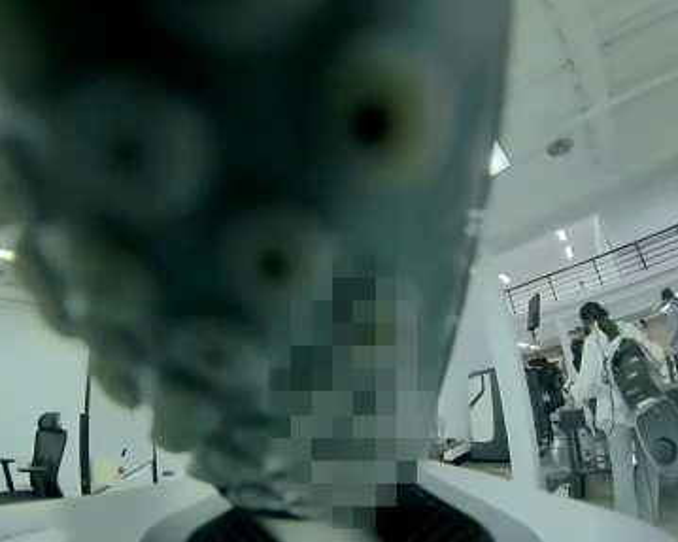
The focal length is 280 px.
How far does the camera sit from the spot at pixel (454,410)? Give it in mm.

2830

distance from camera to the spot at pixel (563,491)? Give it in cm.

144.2

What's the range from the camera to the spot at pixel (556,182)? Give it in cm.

241.4

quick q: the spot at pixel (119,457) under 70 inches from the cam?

Yes.

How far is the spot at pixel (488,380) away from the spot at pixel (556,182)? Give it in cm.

220.6

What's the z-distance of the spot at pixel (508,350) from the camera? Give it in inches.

93.3

